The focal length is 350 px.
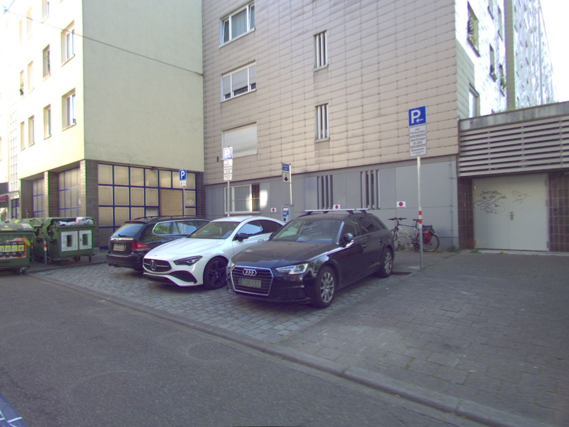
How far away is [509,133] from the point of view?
10.3 meters

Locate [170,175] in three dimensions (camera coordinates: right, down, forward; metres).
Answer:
(-5.59, -1.83, 17.12)

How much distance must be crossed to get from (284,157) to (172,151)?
19.0 ft

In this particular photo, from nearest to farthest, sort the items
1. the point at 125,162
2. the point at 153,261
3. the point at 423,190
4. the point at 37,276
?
the point at 153,261 → the point at 37,276 → the point at 423,190 → the point at 125,162

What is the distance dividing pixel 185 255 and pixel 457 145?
8.65 meters

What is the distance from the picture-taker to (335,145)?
44.1 feet

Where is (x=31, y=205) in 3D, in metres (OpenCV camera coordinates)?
(-14.38, -0.43, 19.44)

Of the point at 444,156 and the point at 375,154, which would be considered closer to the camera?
the point at 444,156

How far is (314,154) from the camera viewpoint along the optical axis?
14.1m

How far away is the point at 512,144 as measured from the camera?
1028 cm

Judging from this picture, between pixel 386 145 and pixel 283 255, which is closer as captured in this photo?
pixel 283 255

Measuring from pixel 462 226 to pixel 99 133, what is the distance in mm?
13890

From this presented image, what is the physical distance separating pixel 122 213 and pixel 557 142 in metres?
15.4

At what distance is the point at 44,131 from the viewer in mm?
16698

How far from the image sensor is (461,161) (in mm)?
11097

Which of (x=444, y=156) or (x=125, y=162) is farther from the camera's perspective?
(x=125, y=162)

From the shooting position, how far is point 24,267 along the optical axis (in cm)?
979

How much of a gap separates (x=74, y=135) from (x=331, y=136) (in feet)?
34.2

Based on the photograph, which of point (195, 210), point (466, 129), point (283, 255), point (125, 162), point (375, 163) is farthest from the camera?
point (195, 210)

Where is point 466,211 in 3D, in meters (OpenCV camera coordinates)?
(5.79, -0.06, 11.61)

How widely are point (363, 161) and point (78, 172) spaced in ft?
39.7

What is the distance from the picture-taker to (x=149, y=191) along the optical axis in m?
16.2

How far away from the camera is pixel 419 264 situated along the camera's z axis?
29.1 feet
